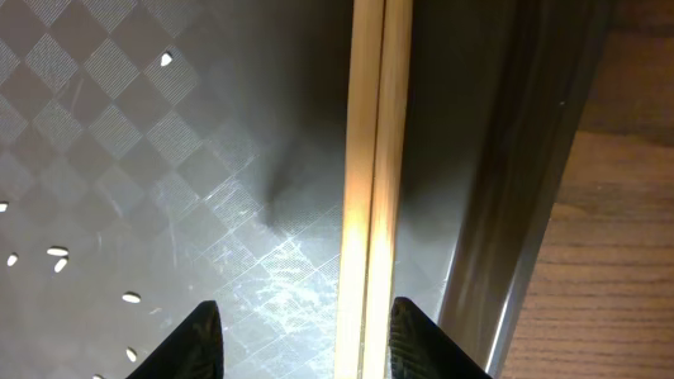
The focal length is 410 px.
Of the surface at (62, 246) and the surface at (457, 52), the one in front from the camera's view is the surface at (457, 52).
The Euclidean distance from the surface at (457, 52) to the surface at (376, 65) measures 21 mm.
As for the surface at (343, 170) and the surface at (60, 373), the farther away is the surface at (60, 373).
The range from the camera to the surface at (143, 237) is 124 mm.
